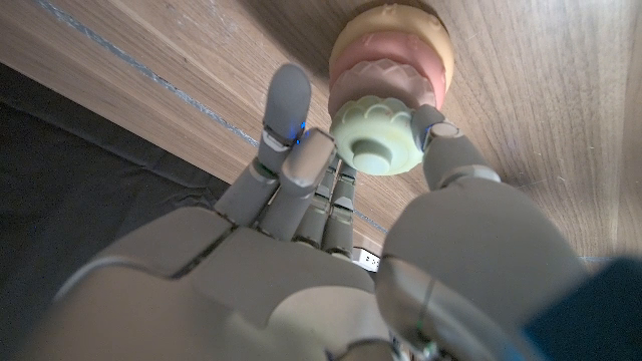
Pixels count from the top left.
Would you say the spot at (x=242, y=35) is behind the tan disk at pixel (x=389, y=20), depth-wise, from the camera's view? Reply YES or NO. YES.
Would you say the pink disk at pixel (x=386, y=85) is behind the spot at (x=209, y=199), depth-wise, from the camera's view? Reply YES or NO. NO.
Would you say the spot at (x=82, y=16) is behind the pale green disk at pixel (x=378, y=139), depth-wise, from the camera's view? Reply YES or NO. YES.
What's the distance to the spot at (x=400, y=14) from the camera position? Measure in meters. 0.133 meters.
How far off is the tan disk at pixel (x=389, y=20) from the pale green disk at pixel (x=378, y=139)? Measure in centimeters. 6.8 centimeters.
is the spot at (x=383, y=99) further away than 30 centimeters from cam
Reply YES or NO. NO.
